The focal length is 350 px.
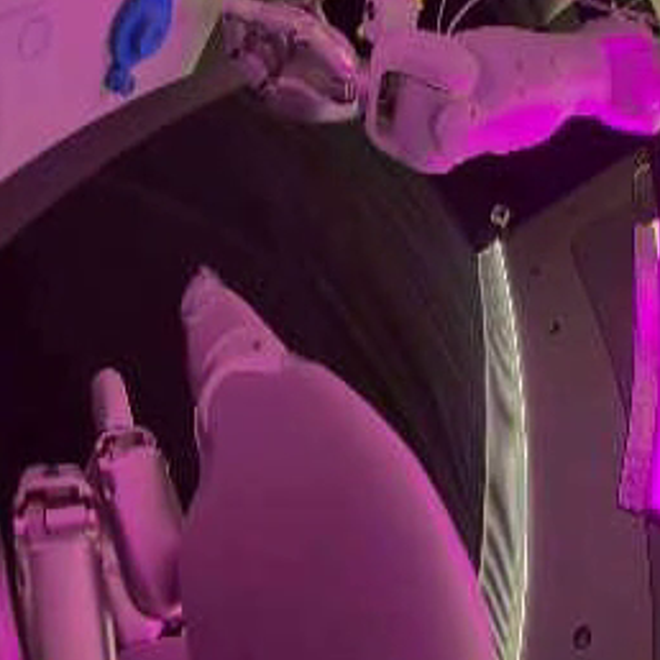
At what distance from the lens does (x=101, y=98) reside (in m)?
0.23

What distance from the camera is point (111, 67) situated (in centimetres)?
21.7

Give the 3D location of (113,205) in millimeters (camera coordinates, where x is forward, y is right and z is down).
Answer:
(342, -236, -128)

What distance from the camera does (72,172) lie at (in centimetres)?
27.7

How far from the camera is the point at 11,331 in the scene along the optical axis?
214mm

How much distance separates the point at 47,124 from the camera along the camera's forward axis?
0.18m

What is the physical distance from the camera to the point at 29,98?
0.498 ft

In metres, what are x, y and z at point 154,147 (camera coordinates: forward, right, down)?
(0.418, -0.221, -0.214)

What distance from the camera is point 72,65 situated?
175mm

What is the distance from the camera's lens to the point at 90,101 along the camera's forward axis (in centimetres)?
22.1

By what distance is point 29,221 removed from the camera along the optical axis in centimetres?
24.1

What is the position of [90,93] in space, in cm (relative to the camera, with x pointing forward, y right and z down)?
(21.4, -17.1, -16.6)
